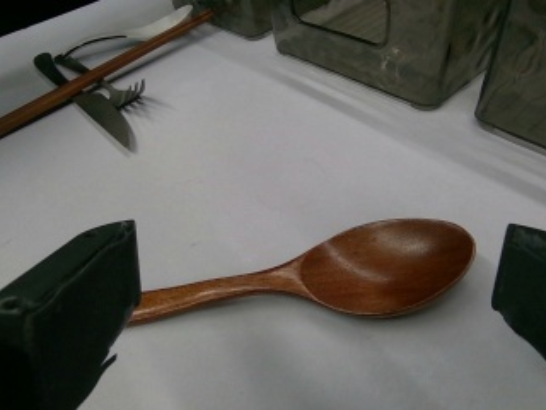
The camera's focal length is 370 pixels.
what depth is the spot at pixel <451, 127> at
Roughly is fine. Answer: 20 centimeters from the camera.
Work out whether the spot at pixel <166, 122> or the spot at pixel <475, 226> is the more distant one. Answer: That's the spot at pixel <166, 122>.
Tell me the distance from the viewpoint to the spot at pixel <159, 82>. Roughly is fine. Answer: Roughly 30 centimeters.
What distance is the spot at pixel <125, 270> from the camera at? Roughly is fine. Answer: It's 8 centimeters away.
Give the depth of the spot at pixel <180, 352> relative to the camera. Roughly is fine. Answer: 15 centimeters.
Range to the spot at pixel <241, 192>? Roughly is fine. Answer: 20 centimeters.
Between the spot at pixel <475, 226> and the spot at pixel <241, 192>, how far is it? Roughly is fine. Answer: They're about 11 centimeters apart.
